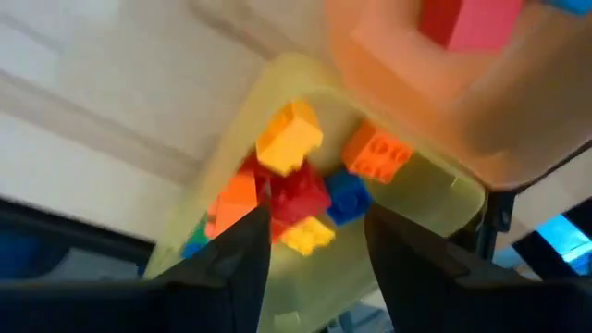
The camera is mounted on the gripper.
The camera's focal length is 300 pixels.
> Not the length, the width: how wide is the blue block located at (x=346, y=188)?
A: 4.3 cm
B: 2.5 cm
B: 2.5 cm
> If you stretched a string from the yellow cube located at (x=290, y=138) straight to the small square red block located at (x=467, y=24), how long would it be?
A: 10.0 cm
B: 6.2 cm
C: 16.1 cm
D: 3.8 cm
A: 10.0 cm
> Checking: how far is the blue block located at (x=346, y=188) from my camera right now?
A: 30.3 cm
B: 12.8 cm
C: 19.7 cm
C: 19.7 cm
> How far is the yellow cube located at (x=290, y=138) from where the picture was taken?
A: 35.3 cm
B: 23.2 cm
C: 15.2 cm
C: 15.2 cm
